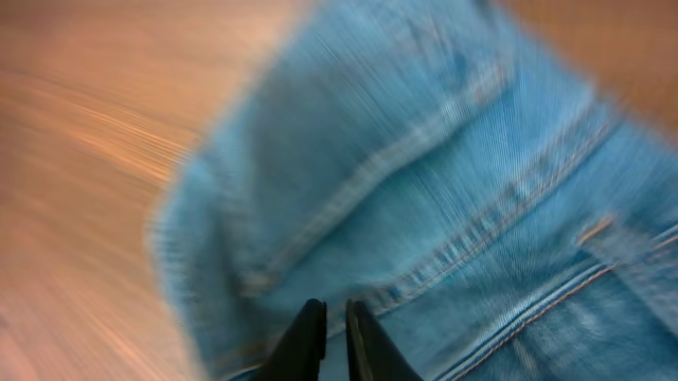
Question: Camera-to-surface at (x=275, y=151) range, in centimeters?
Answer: 22.0

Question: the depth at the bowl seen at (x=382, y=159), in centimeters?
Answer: No bowl in this image

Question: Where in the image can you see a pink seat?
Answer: Not in this picture

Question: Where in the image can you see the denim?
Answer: (x=424, y=159)

